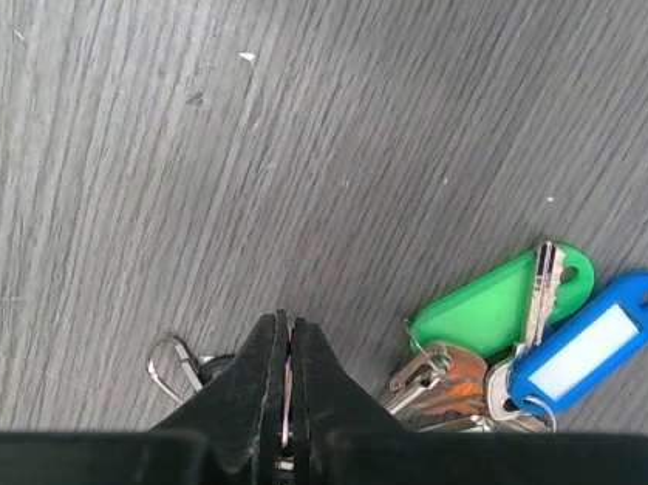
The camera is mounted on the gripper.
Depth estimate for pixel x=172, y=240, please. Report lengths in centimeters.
14.9 centimeters.
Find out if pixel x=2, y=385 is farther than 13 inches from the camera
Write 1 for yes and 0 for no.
0
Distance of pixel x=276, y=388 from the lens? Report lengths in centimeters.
Roughly 9.6 centimeters.
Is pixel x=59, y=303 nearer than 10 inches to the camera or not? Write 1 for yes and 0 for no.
1
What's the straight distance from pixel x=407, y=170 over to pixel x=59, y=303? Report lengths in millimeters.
Roughly 95 millimeters in a straight line.
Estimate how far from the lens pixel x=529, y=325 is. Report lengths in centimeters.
Approximately 15.5 centimeters.
